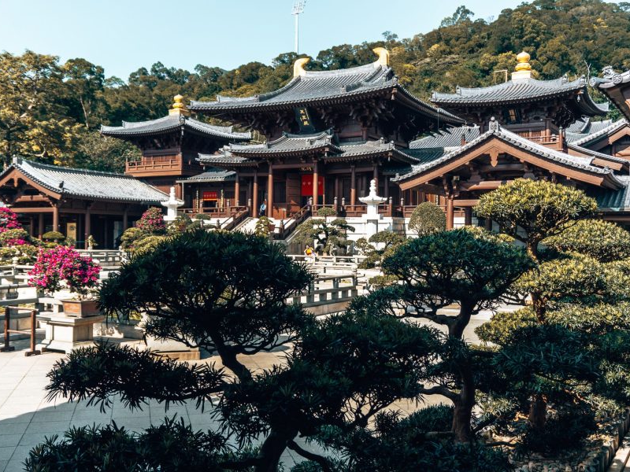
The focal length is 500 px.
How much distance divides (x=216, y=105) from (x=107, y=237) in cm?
1323

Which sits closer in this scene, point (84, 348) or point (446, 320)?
point (84, 348)

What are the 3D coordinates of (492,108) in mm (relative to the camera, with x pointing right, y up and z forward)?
(10332, 7399, 28966)

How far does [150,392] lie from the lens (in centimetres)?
378

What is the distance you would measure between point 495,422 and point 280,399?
4022mm

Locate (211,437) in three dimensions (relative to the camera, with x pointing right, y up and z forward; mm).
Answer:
(-768, -1498, 3706)

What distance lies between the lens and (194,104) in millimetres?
38559

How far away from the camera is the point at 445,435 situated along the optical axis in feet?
18.3

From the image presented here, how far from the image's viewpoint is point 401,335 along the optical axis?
3.78m

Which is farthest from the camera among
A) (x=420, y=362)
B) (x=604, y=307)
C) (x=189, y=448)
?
(x=604, y=307)

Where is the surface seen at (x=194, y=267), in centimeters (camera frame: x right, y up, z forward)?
(-91, -23, 377)

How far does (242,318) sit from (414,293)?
215 centimetres

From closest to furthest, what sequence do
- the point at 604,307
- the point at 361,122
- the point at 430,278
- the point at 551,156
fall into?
1. the point at 430,278
2. the point at 604,307
3. the point at 551,156
4. the point at 361,122

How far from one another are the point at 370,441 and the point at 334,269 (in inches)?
692

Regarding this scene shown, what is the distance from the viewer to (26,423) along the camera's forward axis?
7006mm

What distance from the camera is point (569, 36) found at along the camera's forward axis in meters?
78.4

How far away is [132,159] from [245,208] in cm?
3142

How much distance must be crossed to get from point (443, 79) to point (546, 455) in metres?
73.4

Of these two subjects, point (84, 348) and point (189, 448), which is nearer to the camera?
point (189, 448)

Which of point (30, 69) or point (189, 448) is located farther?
point (30, 69)

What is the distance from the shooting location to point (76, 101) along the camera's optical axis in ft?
210

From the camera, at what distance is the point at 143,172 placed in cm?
4266

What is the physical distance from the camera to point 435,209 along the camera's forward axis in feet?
73.8
